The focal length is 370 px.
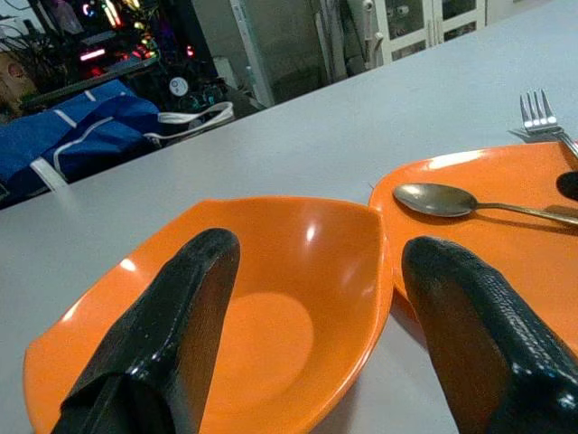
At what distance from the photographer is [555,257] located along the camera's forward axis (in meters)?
0.22

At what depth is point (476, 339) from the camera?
0.222 feet

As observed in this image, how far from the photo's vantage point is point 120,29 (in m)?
1.04

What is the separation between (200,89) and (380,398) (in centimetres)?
93.6

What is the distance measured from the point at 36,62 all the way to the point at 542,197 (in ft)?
4.13

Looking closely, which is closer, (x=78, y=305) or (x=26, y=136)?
(x=78, y=305)

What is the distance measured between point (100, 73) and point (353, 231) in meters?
1.12

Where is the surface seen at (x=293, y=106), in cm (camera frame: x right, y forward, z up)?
(0.0, 68.9, 21.2)

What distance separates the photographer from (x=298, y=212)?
0.844 ft

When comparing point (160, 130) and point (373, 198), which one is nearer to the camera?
point (373, 198)

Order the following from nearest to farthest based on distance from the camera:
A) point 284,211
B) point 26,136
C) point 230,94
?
point 284,211 < point 26,136 < point 230,94

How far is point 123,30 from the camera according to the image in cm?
104.1

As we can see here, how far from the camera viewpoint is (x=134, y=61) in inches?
39.79

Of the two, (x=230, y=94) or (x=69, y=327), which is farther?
(x=230, y=94)

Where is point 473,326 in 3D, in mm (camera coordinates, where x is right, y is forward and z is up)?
(34, 69, -20)

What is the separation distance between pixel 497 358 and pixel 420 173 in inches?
11.16

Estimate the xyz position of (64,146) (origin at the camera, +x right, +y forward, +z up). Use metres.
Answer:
(-0.415, 0.663, 0.132)

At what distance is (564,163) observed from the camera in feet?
0.95

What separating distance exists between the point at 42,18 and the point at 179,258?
4.091 ft

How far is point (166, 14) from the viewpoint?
1051 millimetres

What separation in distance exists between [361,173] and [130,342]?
13.68 inches

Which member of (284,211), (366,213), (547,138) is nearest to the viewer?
(366,213)

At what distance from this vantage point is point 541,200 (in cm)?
26.3
